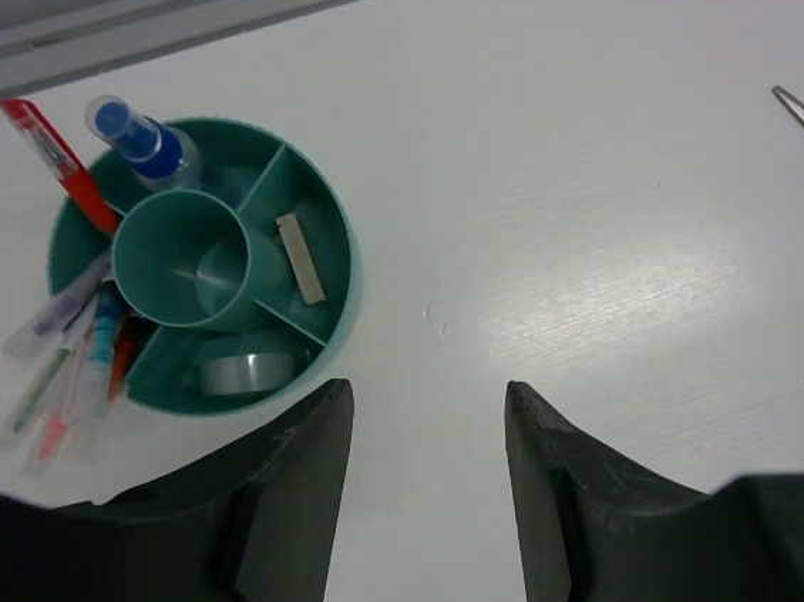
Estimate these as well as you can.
<question>Which direction would be a mistaken instruction for sliding from the blue-capped glue bottle at column 135, row 135 over to the white eraser in this image, right or left?</question>
<answer>left</answer>
<question>If the image were rotated by 180 degrees, would the white eraser lie to the left or right of the blue-capped glue bottle at column 135, row 135?</question>
<answer>left</answer>
